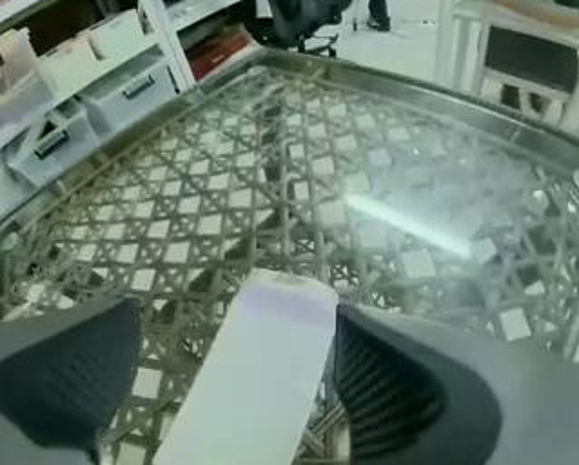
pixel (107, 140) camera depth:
36.1 centimetres.
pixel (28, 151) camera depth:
81.1 centimetres.
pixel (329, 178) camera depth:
27.3 centimetres.
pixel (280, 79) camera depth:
40.3 centimetres.
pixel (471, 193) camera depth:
23.8 centimetres.
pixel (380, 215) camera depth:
24.2 centimetres.
